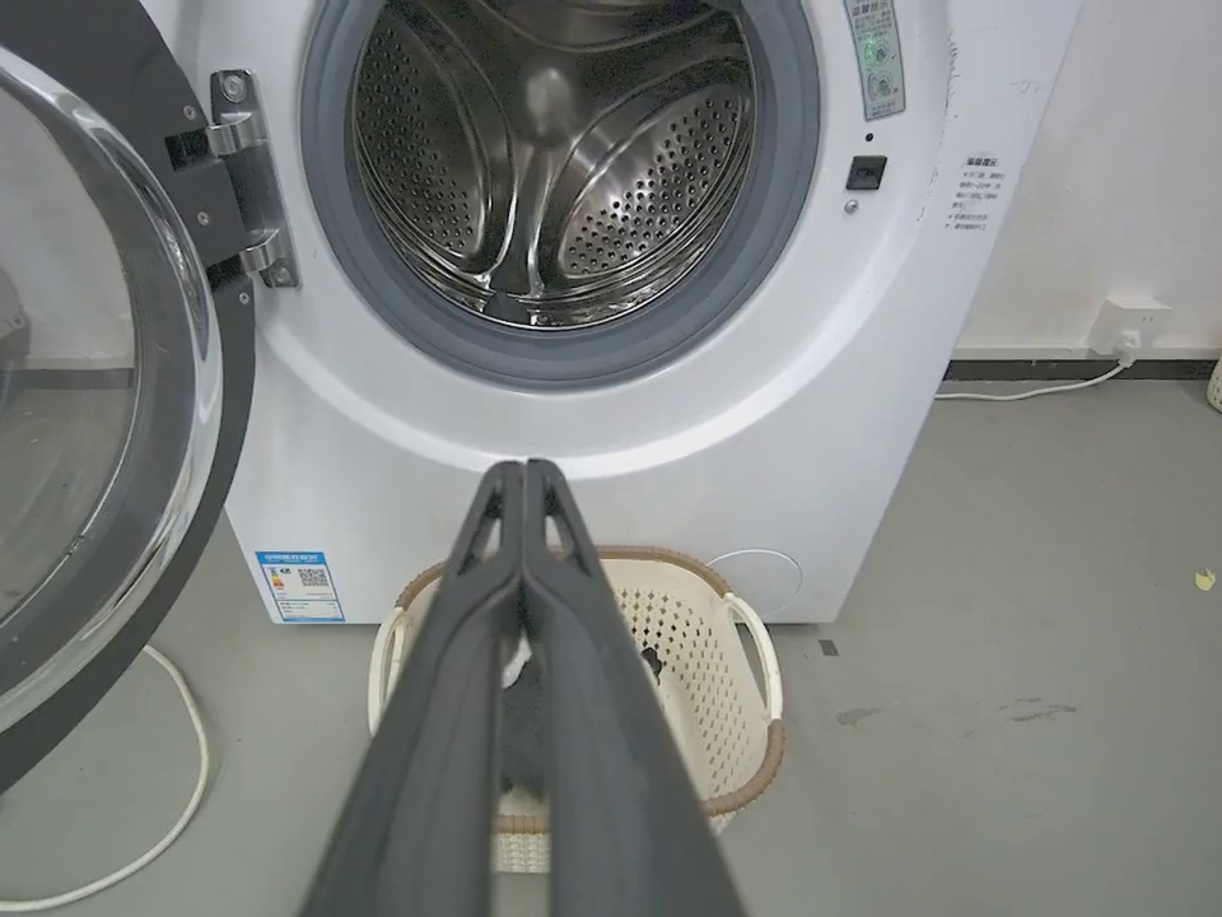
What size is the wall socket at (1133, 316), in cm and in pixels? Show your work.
True span ≈ 10.4 cm
Opposite edges: (1114, 354), (1144, 295)
Span in pixels = √((1144 − 1114)² + (354 − 295)²) = 66 px
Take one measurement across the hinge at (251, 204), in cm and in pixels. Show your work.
True span ≈ 13.8 cm
Opposite edges: (223, 70), (269, 285)
Span in pixels = √((269 − 223)² + (285 − 70)²) = 220 px
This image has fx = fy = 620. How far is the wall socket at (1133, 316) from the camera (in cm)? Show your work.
Depth = focal length × true span ÷ span in pixels = 620 × 10.4 ÷ 66 = 97.7 cm
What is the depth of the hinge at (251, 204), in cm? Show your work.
Depth = focal length × true span ÷ span in pixels = 620 × 13.8 ÷ 220 = 38.9 cm
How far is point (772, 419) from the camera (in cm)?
49.5
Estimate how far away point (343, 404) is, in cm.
49.9
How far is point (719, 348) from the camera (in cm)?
48.1
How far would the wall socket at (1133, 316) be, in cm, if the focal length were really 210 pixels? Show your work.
Depth = focal length × true span ÷ span in pixels = 210 × 10.4 ÷ 66 = 33.1 cm
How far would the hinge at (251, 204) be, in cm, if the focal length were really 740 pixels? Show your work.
Depth = focal length × true span ÷ span in pixels = 740 × 13.8 ÷ 220 = 46.4 cm
